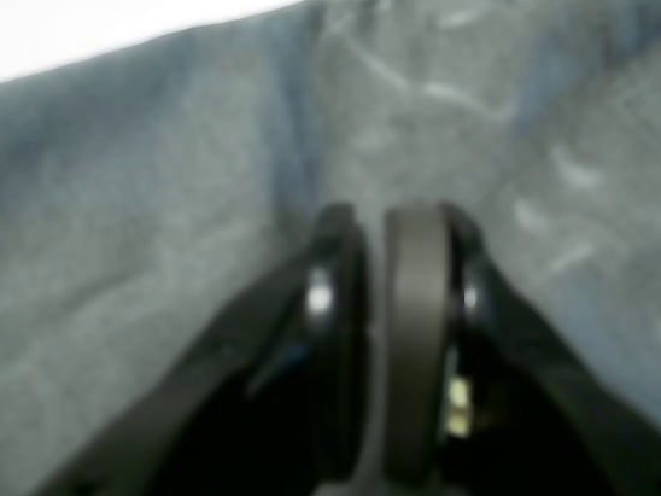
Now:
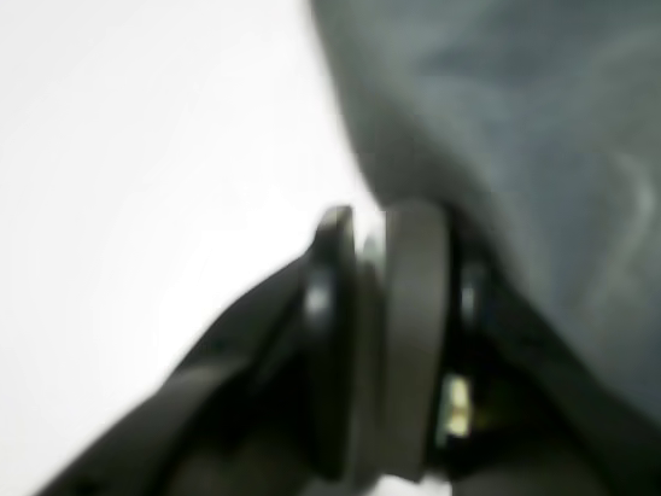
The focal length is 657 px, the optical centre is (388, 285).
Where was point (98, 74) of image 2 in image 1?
out of view
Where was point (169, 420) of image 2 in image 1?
on the gripper
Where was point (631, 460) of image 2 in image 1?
on the gripper
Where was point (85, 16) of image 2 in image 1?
out of view
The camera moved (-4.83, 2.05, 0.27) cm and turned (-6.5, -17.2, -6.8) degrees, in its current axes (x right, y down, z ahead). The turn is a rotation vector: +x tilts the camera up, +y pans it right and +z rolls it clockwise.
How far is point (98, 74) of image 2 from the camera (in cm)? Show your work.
In image 1: out of view, so can't triangulate
Depth by eye ≈ 14.3 cm
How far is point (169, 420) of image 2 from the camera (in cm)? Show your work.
In image 1: it moves with the camera, so can't triangulate
Depth by eye ≈ 7.1 cm
